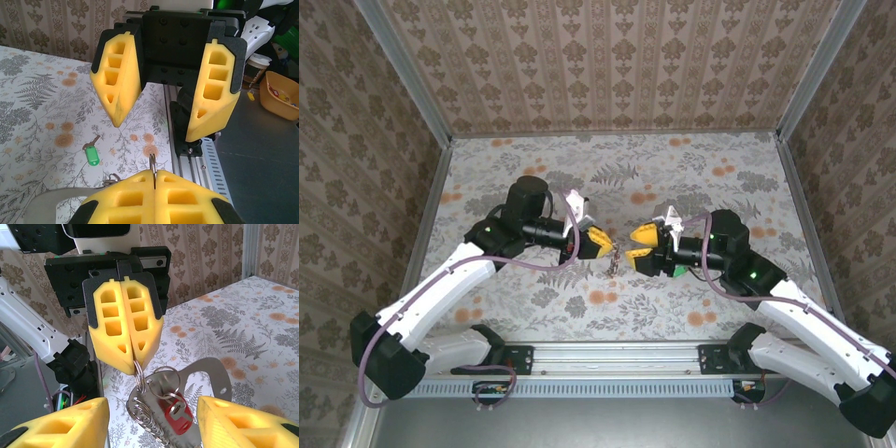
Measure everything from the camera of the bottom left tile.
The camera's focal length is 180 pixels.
camera-to-point at <44, 261> distance (cm): 59.3
camera depth of the point at <134, 279> (cm): 13.4
3D dist the point at <239, 337> to the point at <130, 236> (cm): 46.0
foreground pick, the point at <239, 337> vs the point at <130, 236>: point at <130, 236>
the point at <288, 403> depth estimate (cm): 34.4
distance the point at <44, 261> to the point at <41, 338> (cm): 34.6
estimated depth of the point at <228, 274> (cm): 82.4
the point at <41, 338> camera distance (cm): 38.6
